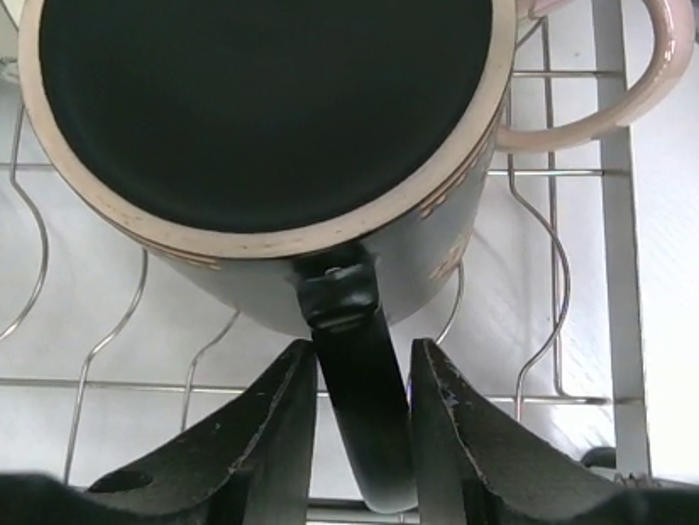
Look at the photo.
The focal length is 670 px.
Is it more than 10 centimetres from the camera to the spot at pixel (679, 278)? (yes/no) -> Yes.
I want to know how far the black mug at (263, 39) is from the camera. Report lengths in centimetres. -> About 13.2 centimetres.
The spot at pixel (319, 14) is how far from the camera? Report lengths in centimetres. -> About 13.2 centimetres.
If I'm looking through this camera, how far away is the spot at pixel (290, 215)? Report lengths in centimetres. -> About 12.3 centimetres.
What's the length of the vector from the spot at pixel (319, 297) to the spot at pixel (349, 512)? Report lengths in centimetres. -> About 16.1 centimetres.
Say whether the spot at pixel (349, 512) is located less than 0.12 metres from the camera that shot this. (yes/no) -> No.
